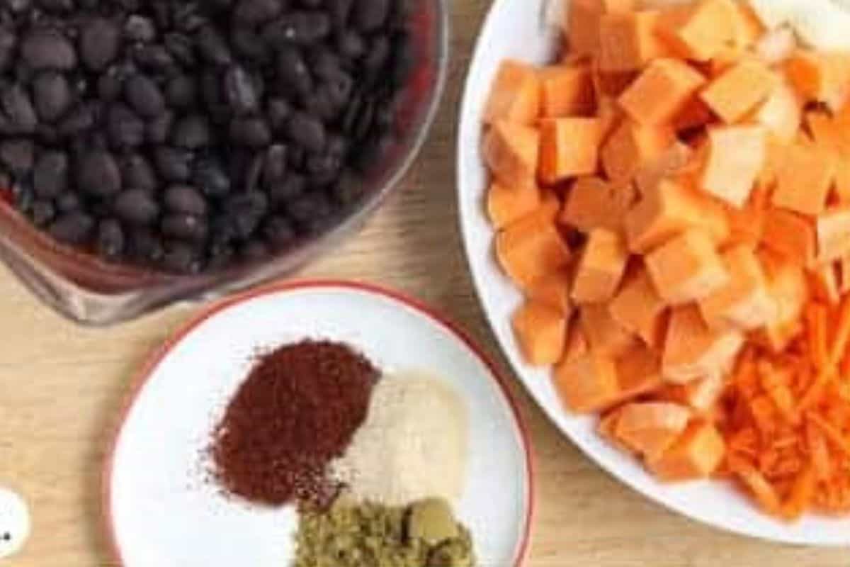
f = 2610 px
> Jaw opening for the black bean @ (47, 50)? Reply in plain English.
0.9 centimetres wide.
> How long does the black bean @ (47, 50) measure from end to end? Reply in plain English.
Around 1.3 centimetres long.
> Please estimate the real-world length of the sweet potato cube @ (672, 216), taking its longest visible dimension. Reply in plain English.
2.4 centimetres or so.
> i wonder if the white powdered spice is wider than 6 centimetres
No
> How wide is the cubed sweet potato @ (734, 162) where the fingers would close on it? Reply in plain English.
Just about 1.8 centimetres.
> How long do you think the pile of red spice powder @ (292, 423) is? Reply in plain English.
Maybe 4.8 centimetres.
